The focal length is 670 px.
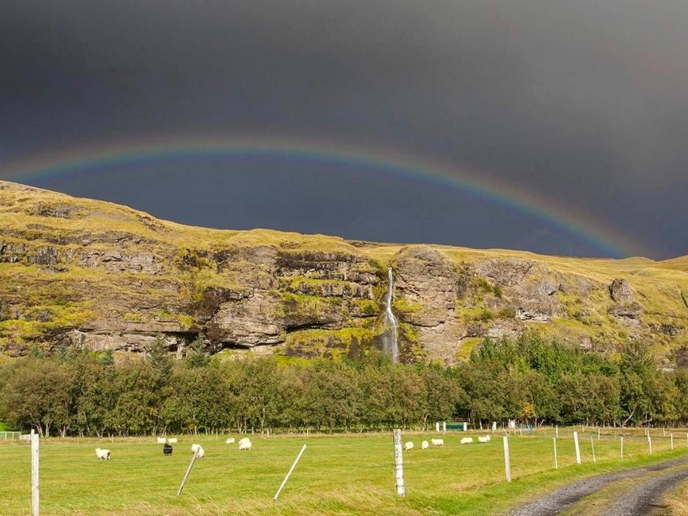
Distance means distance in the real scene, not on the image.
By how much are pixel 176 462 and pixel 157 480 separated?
714 inches

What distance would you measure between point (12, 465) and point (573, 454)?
4842 centimetres

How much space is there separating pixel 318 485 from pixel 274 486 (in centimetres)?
268

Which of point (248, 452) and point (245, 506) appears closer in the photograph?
point (245, 506)

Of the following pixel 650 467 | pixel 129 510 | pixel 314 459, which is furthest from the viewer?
pixel 314 459

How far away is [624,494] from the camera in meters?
31.3

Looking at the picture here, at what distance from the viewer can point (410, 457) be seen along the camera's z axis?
6581 centimetres

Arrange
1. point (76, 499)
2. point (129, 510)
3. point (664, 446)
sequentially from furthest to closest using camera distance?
point (664, 446)
point (76, 499)
point (129, 510)

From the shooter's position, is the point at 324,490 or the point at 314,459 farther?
the point at 314,459

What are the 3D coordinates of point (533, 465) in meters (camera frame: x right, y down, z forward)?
(13.95, 15.26, 48.69)

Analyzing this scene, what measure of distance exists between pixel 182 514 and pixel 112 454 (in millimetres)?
58230

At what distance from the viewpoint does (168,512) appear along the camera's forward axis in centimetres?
2136

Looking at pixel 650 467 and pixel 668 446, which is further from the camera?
pixel 668 446

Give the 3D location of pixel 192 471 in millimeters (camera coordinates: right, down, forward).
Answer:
(-10863, 15398, 49001)

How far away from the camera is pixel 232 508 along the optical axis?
71.4 feet

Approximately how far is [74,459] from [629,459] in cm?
5019

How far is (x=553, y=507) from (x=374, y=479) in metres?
16.6

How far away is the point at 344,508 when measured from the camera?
2304 centimetres

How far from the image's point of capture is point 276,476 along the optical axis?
148ft

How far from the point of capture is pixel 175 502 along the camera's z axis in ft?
85.9

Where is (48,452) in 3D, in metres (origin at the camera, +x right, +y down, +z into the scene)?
(-33.81, 22.27, 78.85)

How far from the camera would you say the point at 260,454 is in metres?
71.7

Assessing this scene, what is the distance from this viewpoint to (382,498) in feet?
80.9
